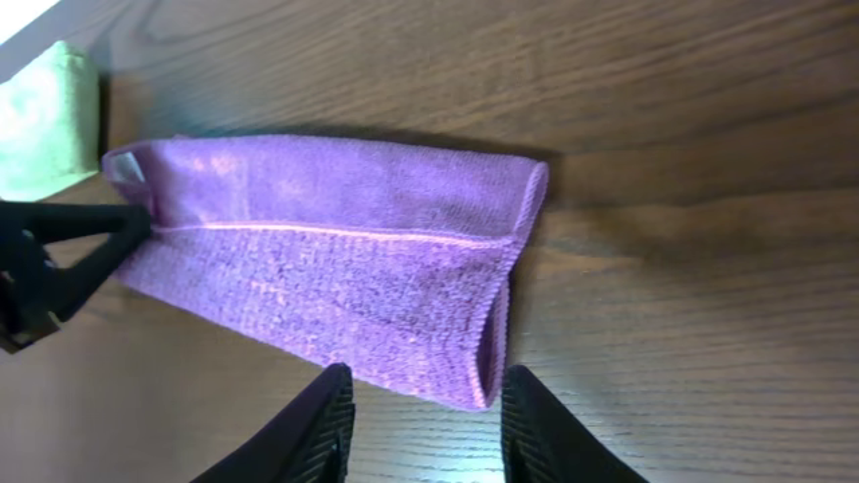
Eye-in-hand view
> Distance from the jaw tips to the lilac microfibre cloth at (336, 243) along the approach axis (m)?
0.130
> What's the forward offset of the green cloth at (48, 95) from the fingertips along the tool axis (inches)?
12.0
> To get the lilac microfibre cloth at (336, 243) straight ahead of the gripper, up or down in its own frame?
down
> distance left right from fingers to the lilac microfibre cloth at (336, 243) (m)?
0.047 left
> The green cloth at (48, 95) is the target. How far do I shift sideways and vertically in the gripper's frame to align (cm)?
31.7 left, then 3.1 up
